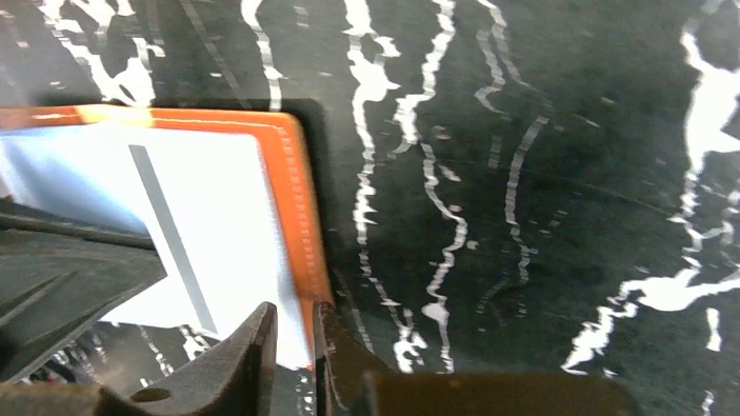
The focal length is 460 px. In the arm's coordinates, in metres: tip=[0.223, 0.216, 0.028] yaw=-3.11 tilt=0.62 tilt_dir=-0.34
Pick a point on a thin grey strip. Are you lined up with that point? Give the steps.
Thin grey strip: at (139, 152)
Where the gripper would land, going straight down: (304, 298)
Offset right in the picture ≈ -0.064 m
Offset up in the picture ≈ 0.039 m
Picture right, in the arm's axes = (cos(yaw), sin(yaw)) = (cos(-3.11), sin(-3.11)) = (-1.000, -0.032)
Picture up, in the arm's axes = (-sin(yaw), cos(yaw)) = (0.032, -1.000)
Move = offset right × picture right + offset up × picture up = -0.064 × (-1.000, -0.032) + 0.039 × (0.032, -1.000) = (0.065, -0.037) m
Target = tip + move = (0.223, 0.216) + (0.065, -0.037) = (0.288, 0.179) m
Distance to move = √(0.065² + (-0.037)²) = 0.075 m
Lined up (within 0.02 m)? 0.075 ≥ 0.02, so no
